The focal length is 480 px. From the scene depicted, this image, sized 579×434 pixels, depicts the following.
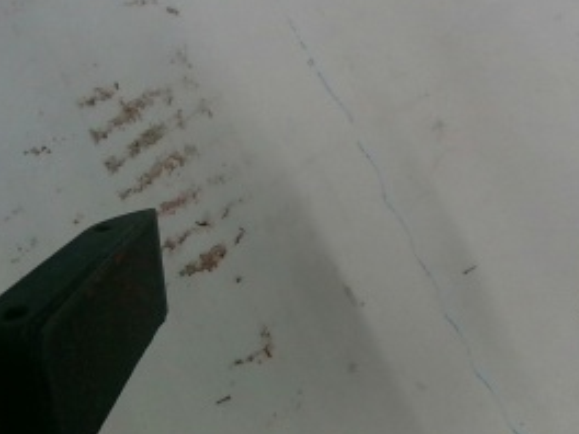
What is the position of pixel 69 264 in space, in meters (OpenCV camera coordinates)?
(-0.033, 0.007, 0.075)

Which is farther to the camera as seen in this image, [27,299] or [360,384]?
[360,384]

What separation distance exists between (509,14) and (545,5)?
0.013 m

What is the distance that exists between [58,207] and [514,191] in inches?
5.87

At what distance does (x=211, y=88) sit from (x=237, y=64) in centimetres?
1.2

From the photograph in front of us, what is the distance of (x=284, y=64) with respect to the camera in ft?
0.522

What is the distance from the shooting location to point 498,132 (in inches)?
5.94

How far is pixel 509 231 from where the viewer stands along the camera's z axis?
0.148m

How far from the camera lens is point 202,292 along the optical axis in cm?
15.6

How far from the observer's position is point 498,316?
147mm

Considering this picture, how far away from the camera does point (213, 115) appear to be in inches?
6.31

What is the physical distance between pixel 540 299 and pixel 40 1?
195mm

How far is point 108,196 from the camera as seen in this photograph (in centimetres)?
16.1

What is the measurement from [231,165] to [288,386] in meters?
0.073

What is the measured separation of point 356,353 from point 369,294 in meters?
0.019

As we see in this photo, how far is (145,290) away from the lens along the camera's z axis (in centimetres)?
8.8

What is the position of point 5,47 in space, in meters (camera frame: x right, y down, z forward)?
(-0.096, -0.058, 0.169)

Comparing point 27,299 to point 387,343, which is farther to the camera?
point 387,343

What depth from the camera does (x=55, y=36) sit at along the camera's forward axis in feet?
0.549

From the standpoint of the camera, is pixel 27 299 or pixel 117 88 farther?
pixel 117 88

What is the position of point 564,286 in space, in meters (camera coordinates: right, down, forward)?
(0.088, 0.022, 0.145)
